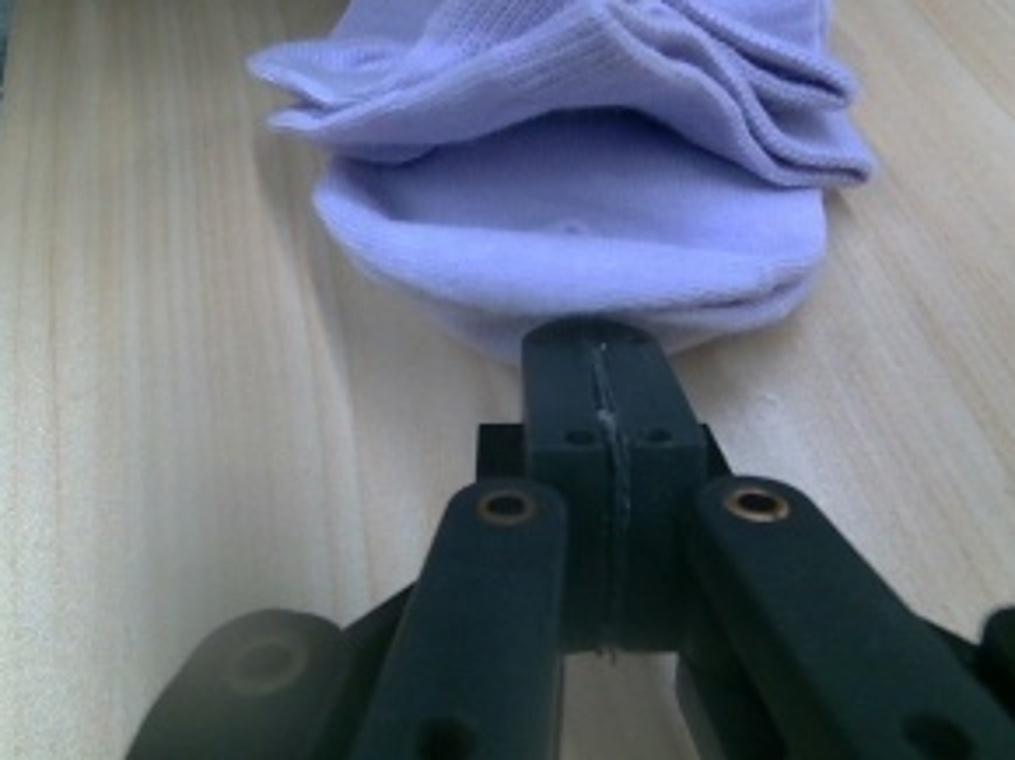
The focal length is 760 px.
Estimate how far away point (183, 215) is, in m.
0.140
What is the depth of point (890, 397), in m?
0.113
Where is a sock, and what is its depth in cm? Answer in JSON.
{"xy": [582, 183], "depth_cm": 11.0}
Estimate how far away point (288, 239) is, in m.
0.136
